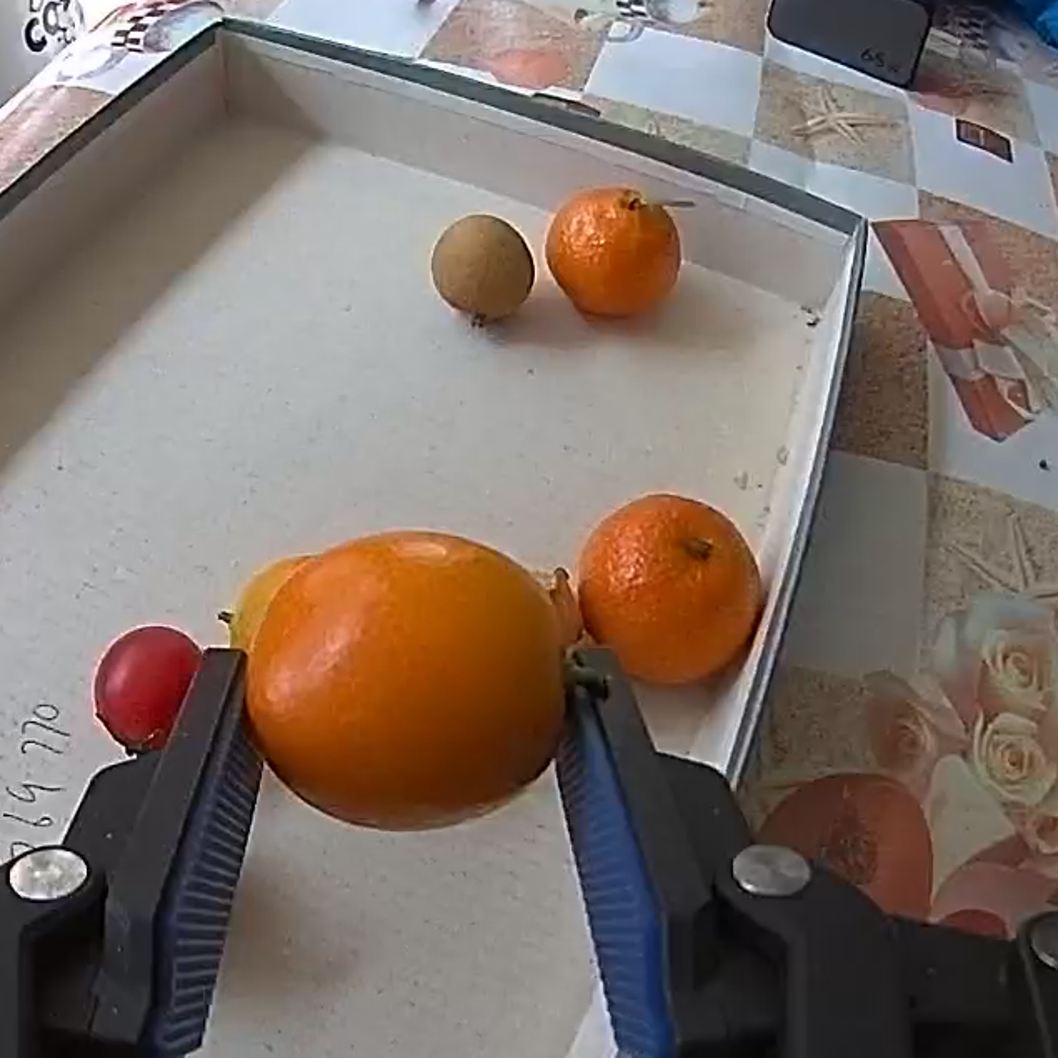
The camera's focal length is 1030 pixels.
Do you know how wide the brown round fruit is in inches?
1.0 inches
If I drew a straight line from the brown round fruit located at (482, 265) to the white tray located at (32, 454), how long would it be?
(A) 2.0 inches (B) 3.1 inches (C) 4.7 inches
(C)
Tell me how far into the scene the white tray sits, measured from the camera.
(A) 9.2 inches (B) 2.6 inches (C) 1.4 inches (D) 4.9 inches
(A)
